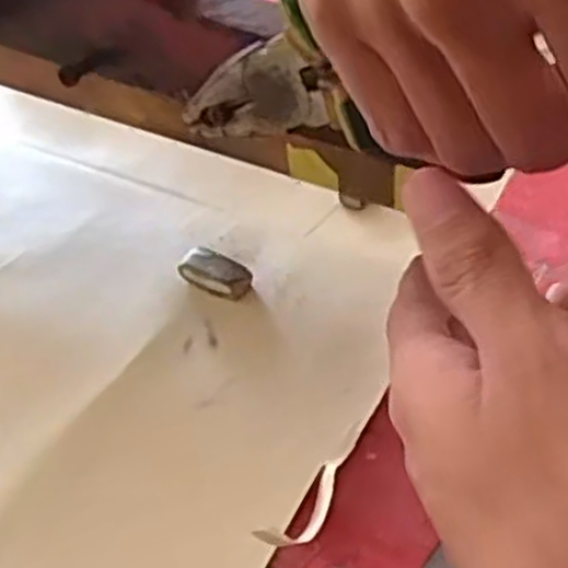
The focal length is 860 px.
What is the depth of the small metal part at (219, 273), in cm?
31.9
